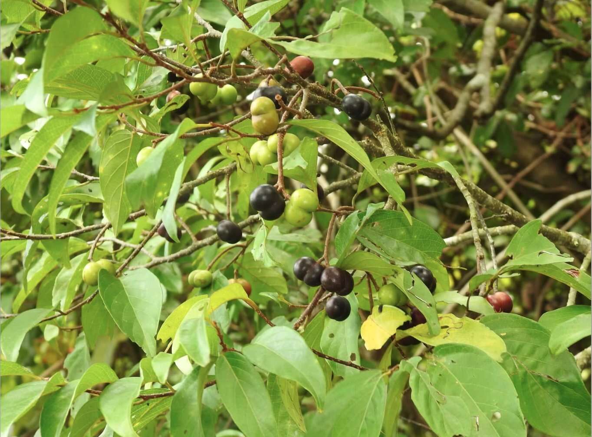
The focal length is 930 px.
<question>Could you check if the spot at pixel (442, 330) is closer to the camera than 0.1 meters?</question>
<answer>Nope</answer>
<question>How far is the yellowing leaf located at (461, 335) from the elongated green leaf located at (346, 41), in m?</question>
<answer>A straight line from the yellowing leaf located at (461, 335) to the elongated green leaf located at (346, 41) would be 0.118 meters long.</answer>
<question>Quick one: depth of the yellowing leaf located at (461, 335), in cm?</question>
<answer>The distance between the lens and the yellowing leaf located at (461, 335) is 34.9 centimeters.</answer>
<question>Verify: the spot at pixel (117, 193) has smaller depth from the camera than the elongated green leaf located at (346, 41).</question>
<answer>Nope</answer>
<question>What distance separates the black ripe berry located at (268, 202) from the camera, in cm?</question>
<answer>Seen from the camera, the black ripe berry located at (268, 202) lies at a depth of 35.3 centimeters.</answer>
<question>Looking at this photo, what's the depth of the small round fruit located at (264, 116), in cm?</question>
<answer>The small round fruit located at (264, 116) is at a depth of 34.9 centimeters.</answer>
